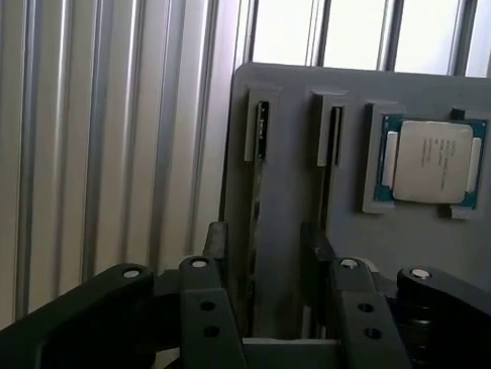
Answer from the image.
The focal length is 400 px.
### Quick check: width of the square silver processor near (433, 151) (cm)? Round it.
About 4 centimeters

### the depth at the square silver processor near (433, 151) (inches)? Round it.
About 8 inches

